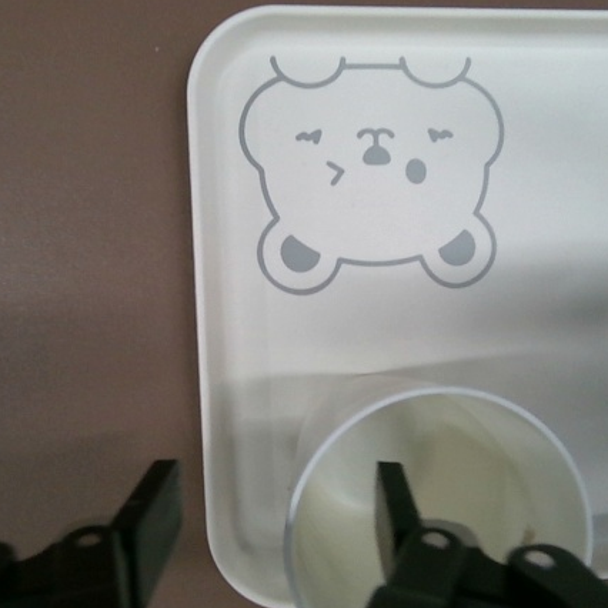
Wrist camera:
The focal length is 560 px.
- Check: the tray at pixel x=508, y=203 lies to the left of the end effector? (Y/N)
- N
- remaining fingertip advance to the cup at pixel x=488, y=470?
- 0.024 m
- The cup at pixel x=488, y=470: lateral and vertical shift needed to align the TCP?
- right: 0.071 m; up: 0.002 m
- Along the viewing direction, how far away is the tray?
- 0.217 m
- Point the gripper at the tray: going by the camera picture, up or down?
- up
